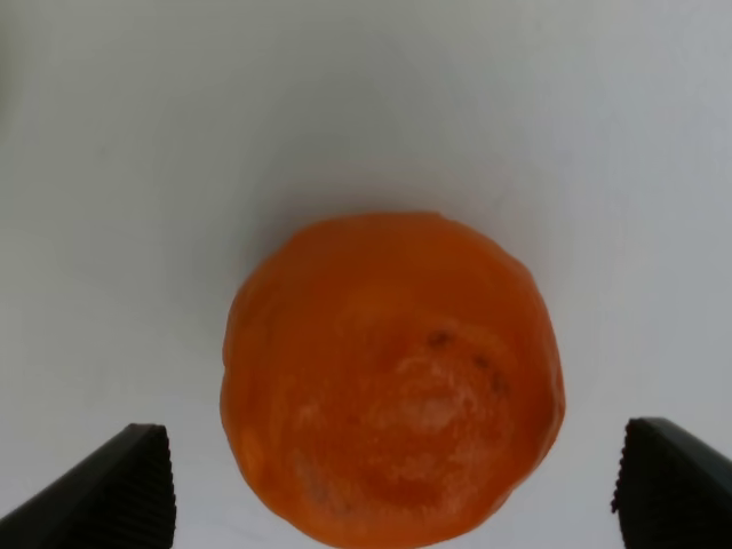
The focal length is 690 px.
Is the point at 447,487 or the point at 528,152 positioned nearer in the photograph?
the point at 447,487

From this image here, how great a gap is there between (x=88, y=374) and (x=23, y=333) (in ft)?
0.059

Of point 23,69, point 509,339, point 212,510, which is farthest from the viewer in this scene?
point 212,510

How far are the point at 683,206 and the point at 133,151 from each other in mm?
125

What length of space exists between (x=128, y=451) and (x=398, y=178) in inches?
3.28

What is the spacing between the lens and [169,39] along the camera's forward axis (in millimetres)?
146

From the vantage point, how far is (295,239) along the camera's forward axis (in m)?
0.143

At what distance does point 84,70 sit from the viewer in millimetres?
148

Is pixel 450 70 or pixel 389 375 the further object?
pixel 450 70

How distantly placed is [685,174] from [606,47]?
0.113 ft

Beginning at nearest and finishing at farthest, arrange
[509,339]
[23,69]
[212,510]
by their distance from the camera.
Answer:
1. [509,339]
2. [23,69]
3. [212,510]

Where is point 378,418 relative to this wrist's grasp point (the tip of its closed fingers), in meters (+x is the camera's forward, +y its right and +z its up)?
(0.002, -0.002, 0.005)

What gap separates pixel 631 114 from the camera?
0.155m

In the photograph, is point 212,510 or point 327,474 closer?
point 327,474

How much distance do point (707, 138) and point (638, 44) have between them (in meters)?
0.027

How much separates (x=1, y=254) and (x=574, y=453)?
14.8cm

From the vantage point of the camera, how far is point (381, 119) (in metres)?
0.154

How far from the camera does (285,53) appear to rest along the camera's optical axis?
0.147 m

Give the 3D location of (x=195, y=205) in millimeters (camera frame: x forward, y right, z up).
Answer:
(157, -40, 16)

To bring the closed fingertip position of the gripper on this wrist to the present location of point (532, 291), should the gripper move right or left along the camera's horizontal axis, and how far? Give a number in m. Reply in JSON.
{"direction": "right", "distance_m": 0.027}

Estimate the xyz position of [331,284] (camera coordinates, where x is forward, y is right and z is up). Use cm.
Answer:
(12.4, -0.7, -0.1)

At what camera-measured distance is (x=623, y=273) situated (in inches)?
6.53

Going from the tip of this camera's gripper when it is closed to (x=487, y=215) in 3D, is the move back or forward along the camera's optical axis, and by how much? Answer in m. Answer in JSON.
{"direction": "forward", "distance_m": 0.037}

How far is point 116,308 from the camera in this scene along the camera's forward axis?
0.165 meters

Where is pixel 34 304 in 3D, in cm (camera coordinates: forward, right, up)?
(16.5, -7.9, -0.6)

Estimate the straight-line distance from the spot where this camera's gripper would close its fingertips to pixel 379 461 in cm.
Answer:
0.6

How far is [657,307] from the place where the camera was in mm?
169
